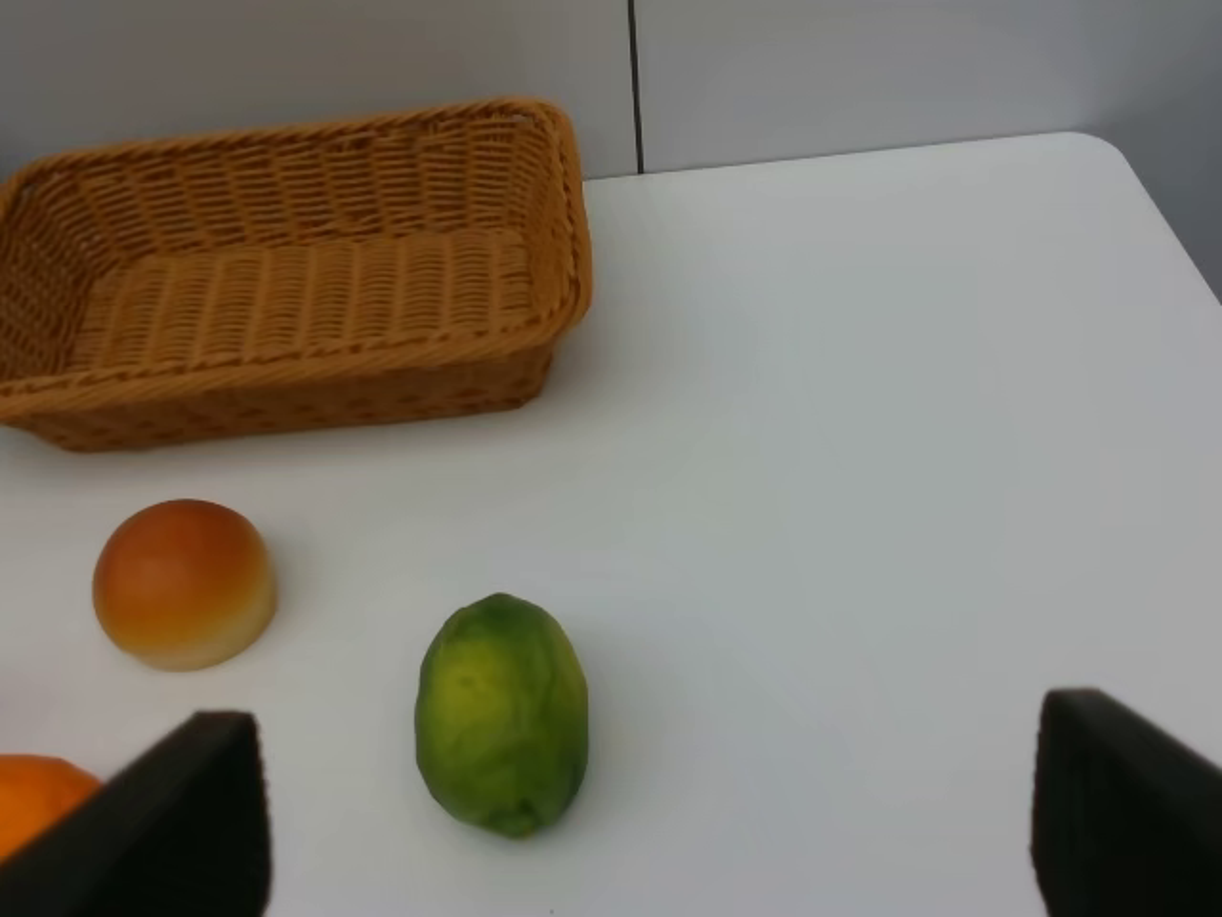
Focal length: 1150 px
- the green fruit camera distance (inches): 15
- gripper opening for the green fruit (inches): 2
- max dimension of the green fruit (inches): 3
